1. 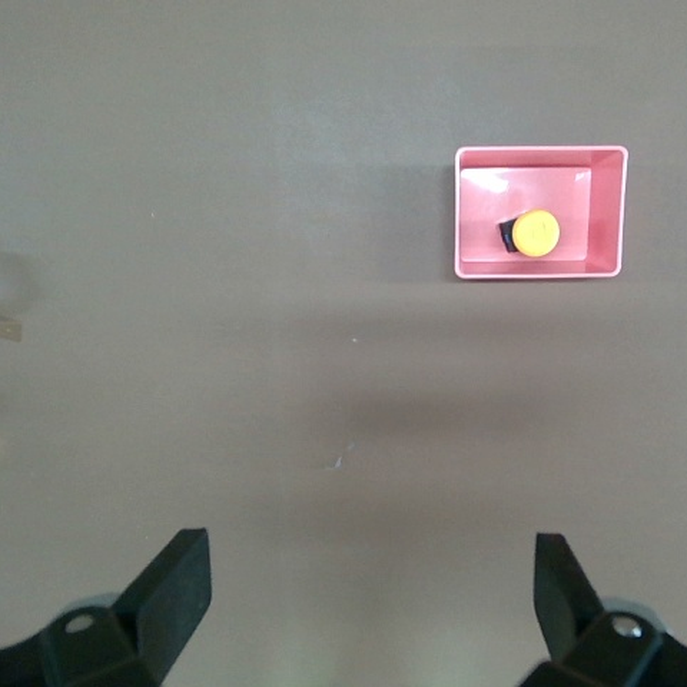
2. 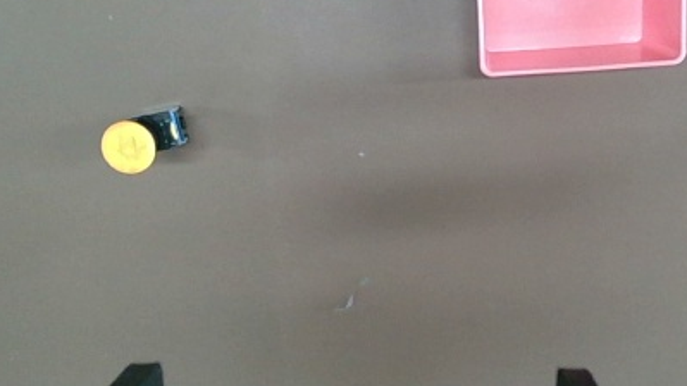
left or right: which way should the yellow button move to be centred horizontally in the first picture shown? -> left
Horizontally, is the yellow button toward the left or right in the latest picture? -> left
